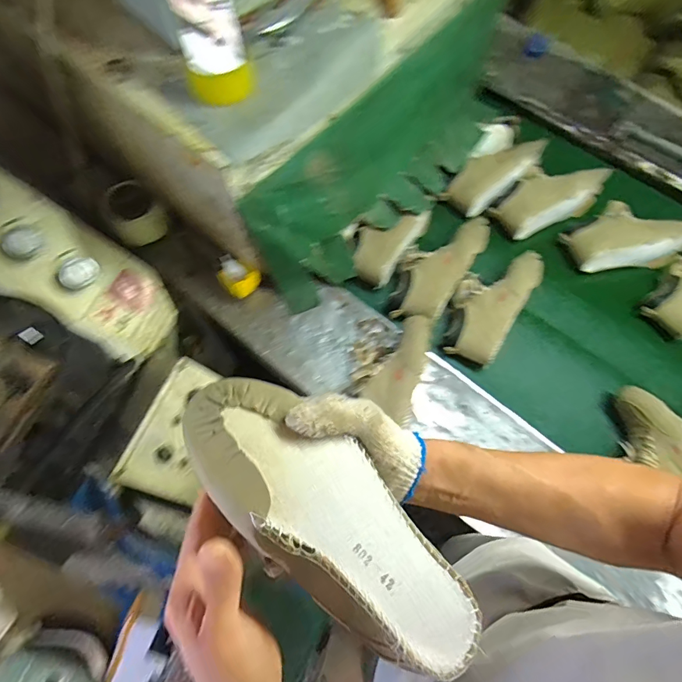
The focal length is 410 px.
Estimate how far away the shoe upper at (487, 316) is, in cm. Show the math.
Opposite edges: (530, 250), (463, 359)
Real size ~ 28.8 cm
Size in the image = sqrt((530 - 463)**2 + (359 - 250)**2) = 128 px
Distance from the camera = focal length * real size / size in the image = 410 * 28.8 / 128 = 92.2 cm
